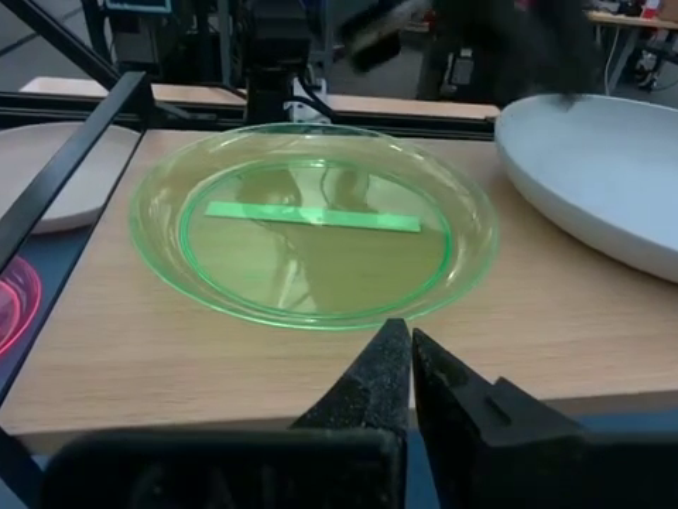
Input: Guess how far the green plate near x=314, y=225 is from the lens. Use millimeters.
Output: I'd estimate 209 mm.
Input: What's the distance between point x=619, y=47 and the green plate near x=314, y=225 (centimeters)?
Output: About 383.6 cm apart.
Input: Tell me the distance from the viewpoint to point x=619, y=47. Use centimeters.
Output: I'd estimate 314.2 cm.
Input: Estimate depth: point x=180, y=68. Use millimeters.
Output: Maybe 2763 mm.
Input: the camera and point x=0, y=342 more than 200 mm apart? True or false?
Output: True.
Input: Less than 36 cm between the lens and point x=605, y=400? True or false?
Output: True.
